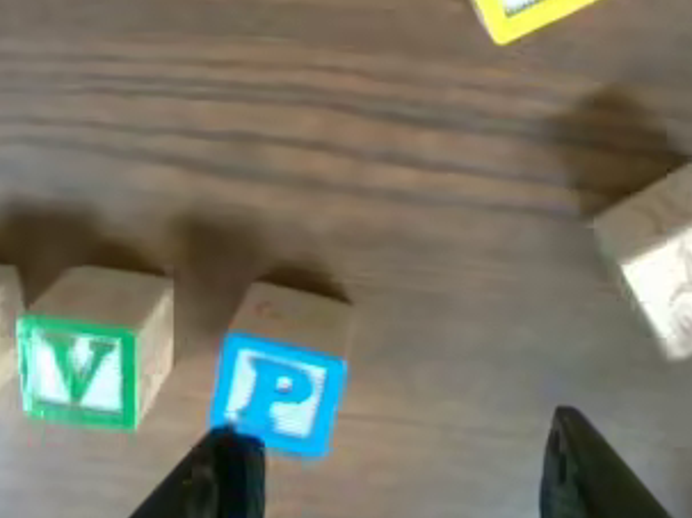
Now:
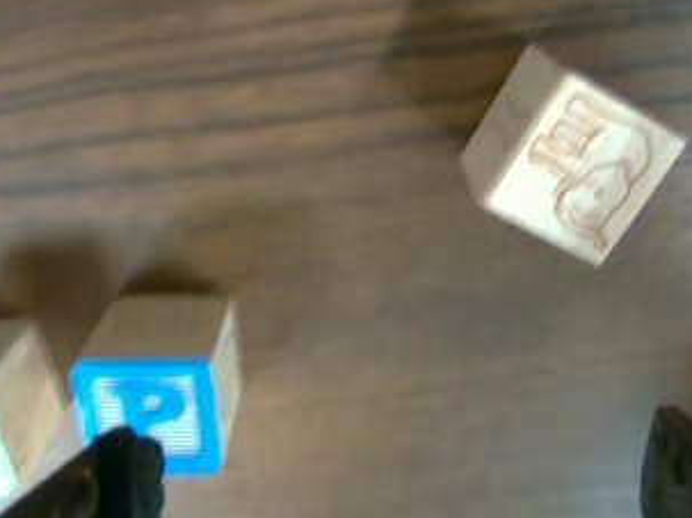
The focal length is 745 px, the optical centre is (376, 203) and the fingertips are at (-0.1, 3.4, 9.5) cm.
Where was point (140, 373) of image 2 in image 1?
[281, 354]
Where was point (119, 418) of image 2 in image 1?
[250, 392]
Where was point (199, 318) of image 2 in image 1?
[335, 319]
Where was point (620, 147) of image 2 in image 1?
out of view
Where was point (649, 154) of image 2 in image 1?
out of view
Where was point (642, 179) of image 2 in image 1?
out of view
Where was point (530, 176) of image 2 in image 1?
[669, 269]
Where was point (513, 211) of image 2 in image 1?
[642, 299]
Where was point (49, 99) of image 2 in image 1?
[260, 97]
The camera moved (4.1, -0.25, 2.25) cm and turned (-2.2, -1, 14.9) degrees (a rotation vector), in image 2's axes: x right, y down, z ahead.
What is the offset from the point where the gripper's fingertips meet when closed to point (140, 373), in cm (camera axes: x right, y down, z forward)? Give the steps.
Match in image 1: (281, 354)
Lens distortion: small
Without the rotation = (281, 354) rotated by (2.2, 1, -14.9) degrees = (333, 342)
Shift in x = 333 - 140 = 193 px
Pixels from centre = 333 - 376 = -43 px
Depth = (focal length * move right - pixels from centre * move ahead) / shift = (745 * 4.1 - (-43) * 2.25) / 193 = (3054.5 - (-96.75)) / 193 = 3151.25 / 193 = 16.3 cm
Right of the camera = (x - centre x) * depth / focal length = (140 - 376) * 16.3 / 745 = -5.2 cm
Down from the camera = (y - centre y) * depth / focal length = (373 - 203) * 16.3 / 745 = 3.7 cm
Offset = (right, down, depth) - fingertips = (-5.2, 3.7, 16.3) - (-0.1, 3.4, 9.5) = (-5.1, 0.3, 6.8) cm
Between the fingers? no
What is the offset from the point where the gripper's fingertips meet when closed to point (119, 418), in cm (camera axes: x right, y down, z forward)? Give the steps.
Match in image 1: (250, 392)
Lens distortion: small
Without the rotation = (250, 392) rotated by (2.2, 1, -14.9) degrees = (313, 386)
Shift in x = 313 - 119 = 194 px
Pixels from centre = 313 - 376 = -63 px
Depth = (focal length * move right - pixels from centre * move ahead) / shift = (745 * 4.1 - (-63) * 2.25) / 194 = (3054.5 - (-141.75)) / 194 = 3196.25 / 194 = 16.5 cm
Right of the camera = (x - centre x) * depth / focal length = (119 - 376) * 16.5 / 745 = -5.7 cm
Down from the camera = (y - centre y) * depth / focal length = (418 - 203) * 16.5 / 745 = 4.8 cm
Offset = (right, down, depth) - fingertips = (-5.7, 4.8, 16.5) - (-0.1, 3.4, 9.5) = (-5.6, 1.4, 7.0) cm
Between the fingers? no
